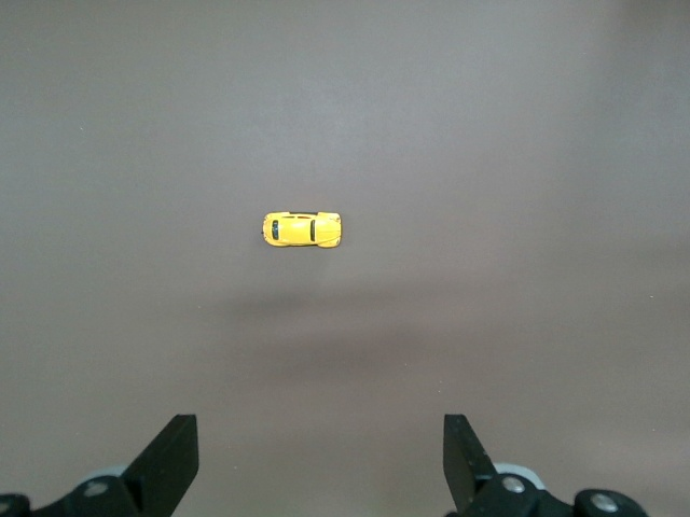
[request] Would you mind estimating how wide the yellow beetle car is? I need it in centimeters.
[reply] 4.3 centimeters
[request] How much does the yellow beetle car measure along its longest side? I need it in centimeters.
[reply] 10.3 centimeters
